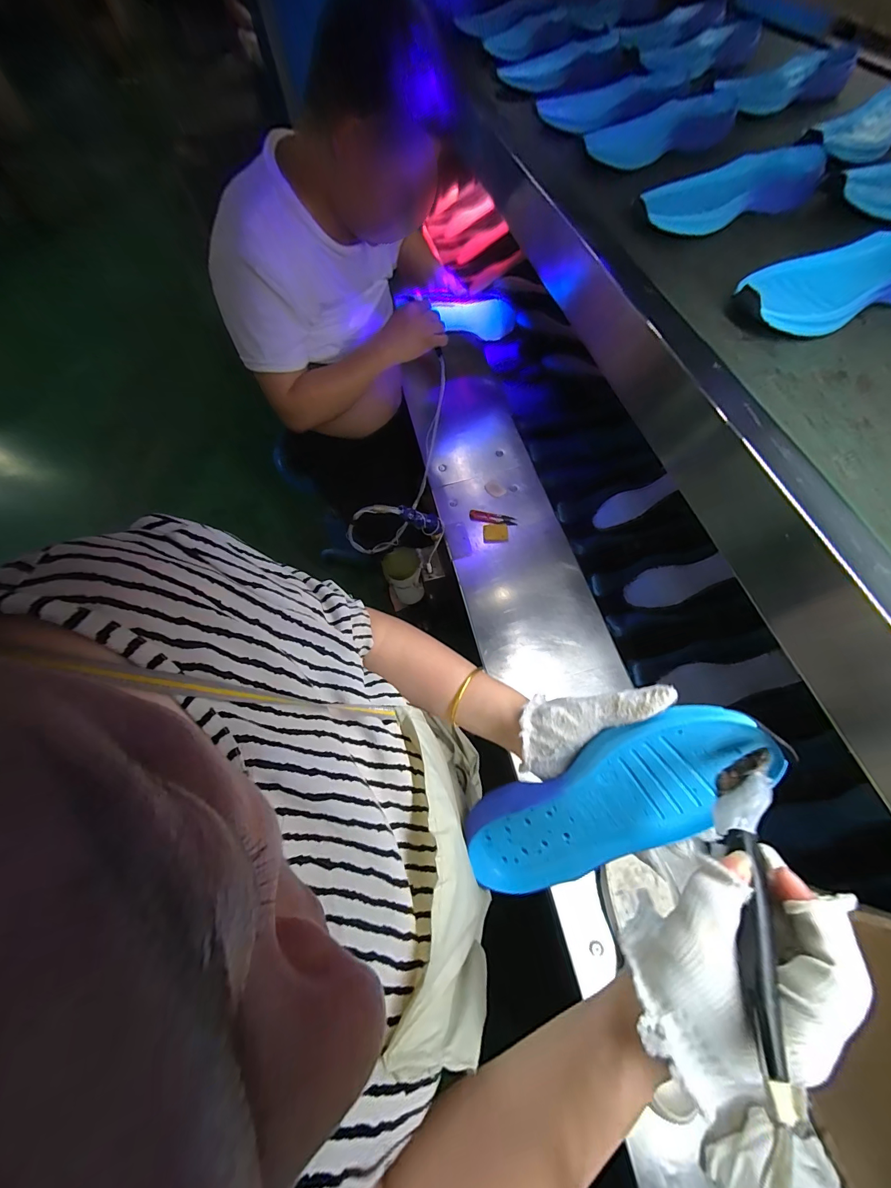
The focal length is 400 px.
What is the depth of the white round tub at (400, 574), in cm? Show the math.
Endpoints: (397, 547), (412, 605)
True size: about 13.7 cm
Apparent size = sqrt((412 - 397)^2 + (605 - 547)^2) = 60 px
Distance from the camera = focal length * true size / apparent size = 400 * 13.7 / 60 = 91.3 cm
